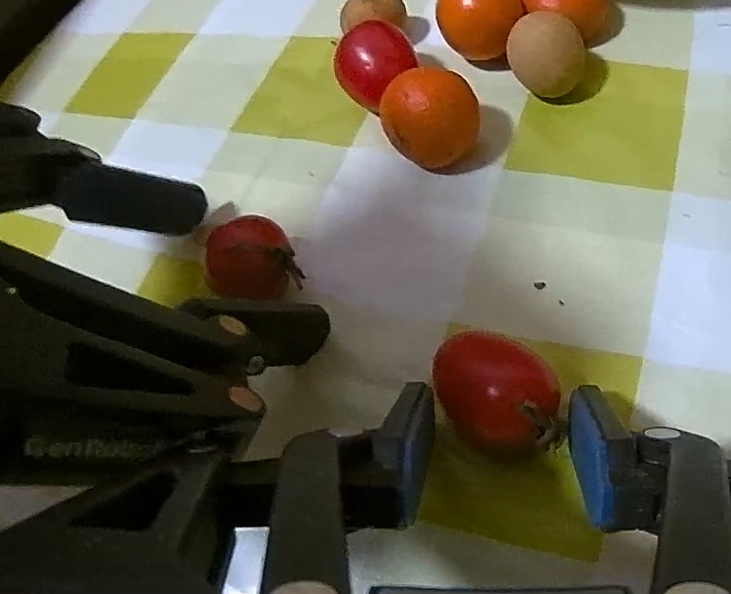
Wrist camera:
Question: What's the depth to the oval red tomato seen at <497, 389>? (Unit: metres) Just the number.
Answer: 0.135

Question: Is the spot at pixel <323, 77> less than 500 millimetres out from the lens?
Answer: Yep

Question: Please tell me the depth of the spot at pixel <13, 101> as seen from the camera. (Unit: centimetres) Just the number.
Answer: 31.8

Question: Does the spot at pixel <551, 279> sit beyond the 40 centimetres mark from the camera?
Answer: Nope

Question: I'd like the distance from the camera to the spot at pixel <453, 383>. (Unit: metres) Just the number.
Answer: 0.141

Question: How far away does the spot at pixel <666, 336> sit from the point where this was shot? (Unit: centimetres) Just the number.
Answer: 16.5

